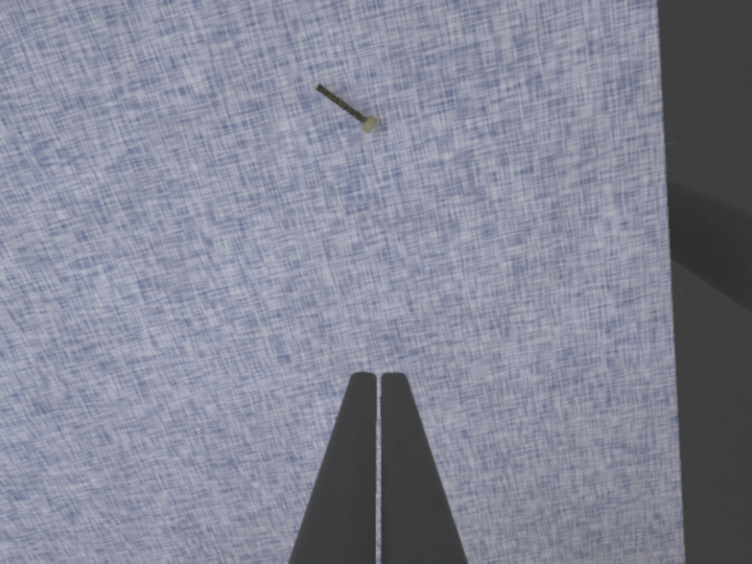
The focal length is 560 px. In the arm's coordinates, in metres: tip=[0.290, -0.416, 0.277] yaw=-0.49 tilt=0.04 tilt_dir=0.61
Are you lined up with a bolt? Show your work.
Bolt: pixel (349, 109)
Going straight down, the gripper lands at: (371, 152)
Offset right in the image ≈ -0.014 m
Offset up in the image ≈ 0.029 m
Image right, in the arm's axes = (cos(yaw), sin(yaw)) = (cos(-0.49), sin(-0.49)) = (0.882, -0.471)
Image up, in the arm's axes = (-sin(yaw), cos(yaw)) = (0.471, 0.882)
Move = offset right × image right + offset up × image up = -0.014 × (0.882, -0.471) + 0.029 × (0.471, 0.882) = (0.001, 0.032) m
Goal = tip + move = (0.290, -0.416) + (0.001, 0.032) = (0.291, -0.384) m
Length of the move = √(0.001² + 0.032²) = 0.032 m
Lined up (within 0.02 m)? 0.032 ≥ 0.02, so no
